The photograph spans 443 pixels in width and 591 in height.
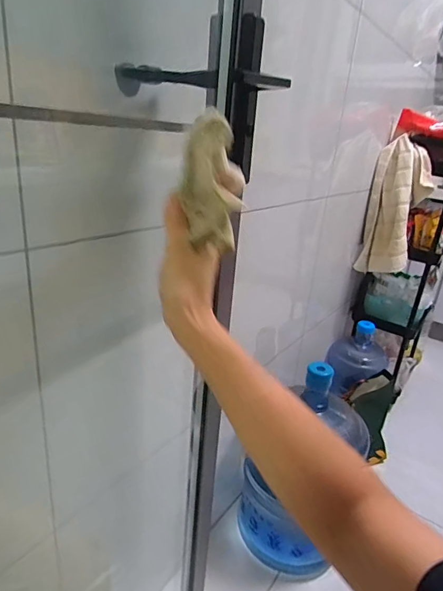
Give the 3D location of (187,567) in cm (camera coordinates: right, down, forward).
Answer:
(-6.0, 49.1, 73.7)

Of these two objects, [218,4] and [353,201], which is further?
[353,201]

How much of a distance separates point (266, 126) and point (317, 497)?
56.93 inches

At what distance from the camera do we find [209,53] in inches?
17.99

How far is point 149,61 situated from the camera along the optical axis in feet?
1.528

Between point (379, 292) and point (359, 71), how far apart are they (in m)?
0.714

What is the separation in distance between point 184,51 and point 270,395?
0.385m

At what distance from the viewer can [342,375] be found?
1.354 m

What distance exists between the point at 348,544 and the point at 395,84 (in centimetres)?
132.3

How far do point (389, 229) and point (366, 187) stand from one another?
0.160 m

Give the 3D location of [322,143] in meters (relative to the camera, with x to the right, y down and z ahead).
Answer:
(0.343, -0.514, 1.370)

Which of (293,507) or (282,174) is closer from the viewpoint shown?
(293,507)

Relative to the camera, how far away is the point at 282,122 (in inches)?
58.22

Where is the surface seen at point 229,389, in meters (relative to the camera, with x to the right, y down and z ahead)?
(0.007, 0.080, 0.347)

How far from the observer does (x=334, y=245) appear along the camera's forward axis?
1.453m

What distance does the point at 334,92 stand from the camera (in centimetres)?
127.9

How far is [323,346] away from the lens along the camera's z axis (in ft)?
4.619

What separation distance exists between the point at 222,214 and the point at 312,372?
2.003 ft

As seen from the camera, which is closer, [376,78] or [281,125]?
[376,78]

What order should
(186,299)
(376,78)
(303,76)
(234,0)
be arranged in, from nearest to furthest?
(186,299), (234,0), (376,78), (303,76)

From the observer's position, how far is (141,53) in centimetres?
46.3

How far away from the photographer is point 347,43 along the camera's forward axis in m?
1.141

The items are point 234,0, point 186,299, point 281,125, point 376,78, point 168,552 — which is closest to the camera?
point 186,299
